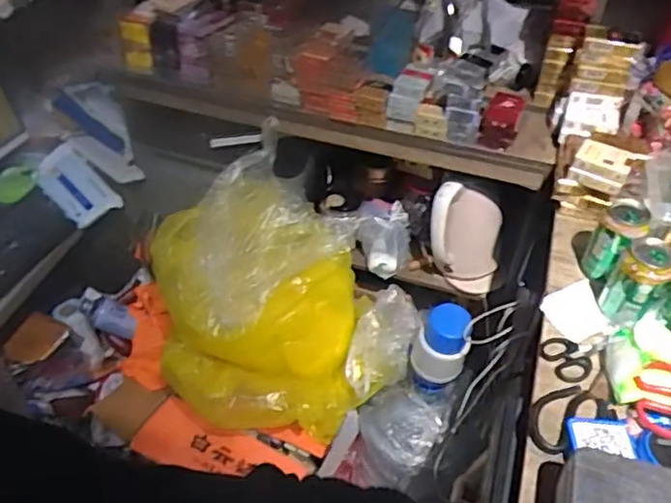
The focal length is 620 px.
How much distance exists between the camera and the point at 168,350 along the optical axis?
4.294 ft

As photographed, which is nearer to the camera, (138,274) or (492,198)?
(492,198)

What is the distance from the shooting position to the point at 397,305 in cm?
131.8

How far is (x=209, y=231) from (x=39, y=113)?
55.6cm

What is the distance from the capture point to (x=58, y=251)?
130.9cm

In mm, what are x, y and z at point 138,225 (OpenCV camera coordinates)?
(-502, -65, 1575)

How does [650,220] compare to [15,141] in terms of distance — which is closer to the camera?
[650,220]

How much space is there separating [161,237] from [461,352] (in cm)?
63.9

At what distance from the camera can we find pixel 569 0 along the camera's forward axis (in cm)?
105.0

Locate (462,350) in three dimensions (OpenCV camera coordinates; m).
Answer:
(0.225, 0.175, 1.091)

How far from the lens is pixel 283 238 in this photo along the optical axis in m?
1.176

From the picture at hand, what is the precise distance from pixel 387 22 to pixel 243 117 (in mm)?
363

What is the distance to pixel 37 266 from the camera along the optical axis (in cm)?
126.1

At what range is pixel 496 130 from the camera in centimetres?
110.5

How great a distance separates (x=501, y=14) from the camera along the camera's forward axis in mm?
1289

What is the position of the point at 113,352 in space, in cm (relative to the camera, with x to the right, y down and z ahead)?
(-57.7, 26.3, 160.5)

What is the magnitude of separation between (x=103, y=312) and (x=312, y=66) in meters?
0.856

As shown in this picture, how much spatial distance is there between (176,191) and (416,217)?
57.9 cm

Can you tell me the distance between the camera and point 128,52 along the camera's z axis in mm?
1361

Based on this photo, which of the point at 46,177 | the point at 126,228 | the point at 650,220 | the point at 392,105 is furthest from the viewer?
the point at 126,228

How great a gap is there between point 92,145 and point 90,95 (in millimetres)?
120

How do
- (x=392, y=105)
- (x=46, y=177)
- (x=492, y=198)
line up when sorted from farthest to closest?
(x=46, y=177)
(x=492, y=198)
(x=392, y=105)

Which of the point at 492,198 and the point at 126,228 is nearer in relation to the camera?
the point at 492,198
